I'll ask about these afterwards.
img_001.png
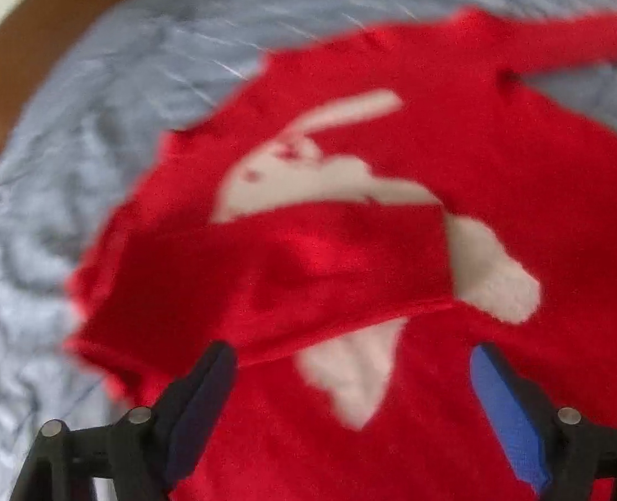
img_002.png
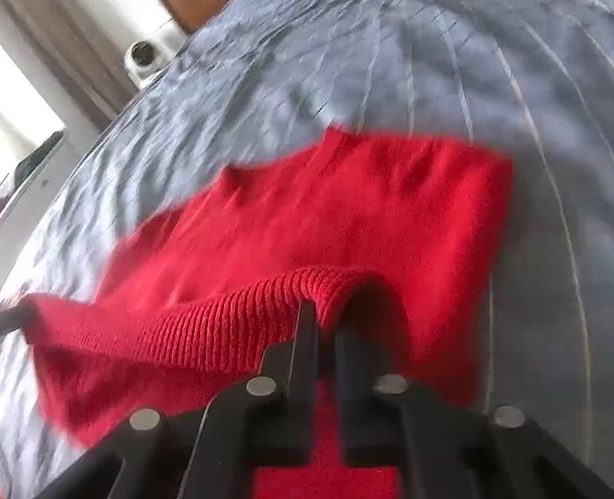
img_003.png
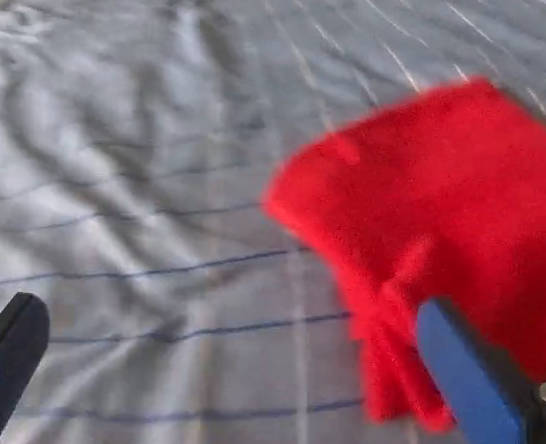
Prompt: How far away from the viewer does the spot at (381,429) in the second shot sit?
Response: ~7.0 centimetres.

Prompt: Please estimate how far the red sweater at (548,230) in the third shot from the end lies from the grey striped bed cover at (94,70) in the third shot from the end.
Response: ~122.9 centimetres.

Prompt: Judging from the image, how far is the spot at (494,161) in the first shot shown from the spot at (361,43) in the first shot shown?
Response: ~19.1 centimetres.

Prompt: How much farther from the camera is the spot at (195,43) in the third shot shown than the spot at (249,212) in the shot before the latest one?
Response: 22.6 centimetres.

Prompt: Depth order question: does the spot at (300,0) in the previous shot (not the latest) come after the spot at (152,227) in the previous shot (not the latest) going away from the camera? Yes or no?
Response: Yes.

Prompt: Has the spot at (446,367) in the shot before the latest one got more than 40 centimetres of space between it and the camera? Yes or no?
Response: No.

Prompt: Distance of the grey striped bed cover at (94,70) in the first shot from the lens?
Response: ~83.9 centimetres.

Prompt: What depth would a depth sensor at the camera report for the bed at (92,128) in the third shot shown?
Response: ~40.0 centimetres.

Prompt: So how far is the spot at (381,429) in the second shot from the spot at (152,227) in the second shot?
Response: ~37.2 centimetres.

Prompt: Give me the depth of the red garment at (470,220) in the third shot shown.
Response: ~22.7 centimetres.

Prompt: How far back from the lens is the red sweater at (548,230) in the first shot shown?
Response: ~13.3 centimetres.

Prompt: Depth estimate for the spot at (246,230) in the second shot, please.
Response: ~29.6 centimetres.

